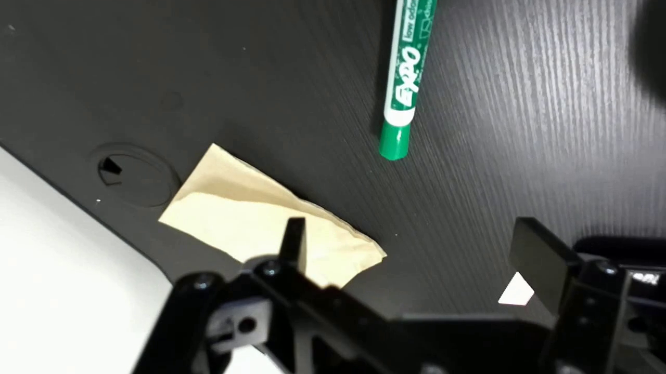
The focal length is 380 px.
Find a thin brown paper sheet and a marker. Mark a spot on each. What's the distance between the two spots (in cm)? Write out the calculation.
Thin brown paper sheet: pixel (232, 206), depth ≈ 30.2 cm
Marker: pixel (414, 51), depth ≈ 18.9 cm
Offset in the image plane ≈ 14.6 cm
Depth offset = 30.2 - 18.9 = 11.3 cm
Total distance = √(offset in the image plane² + depth offset²) = √(14.6² + 11.3²) = 18.5 cm
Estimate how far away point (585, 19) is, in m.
0.18
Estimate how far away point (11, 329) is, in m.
0.33
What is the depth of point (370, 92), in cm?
22.3
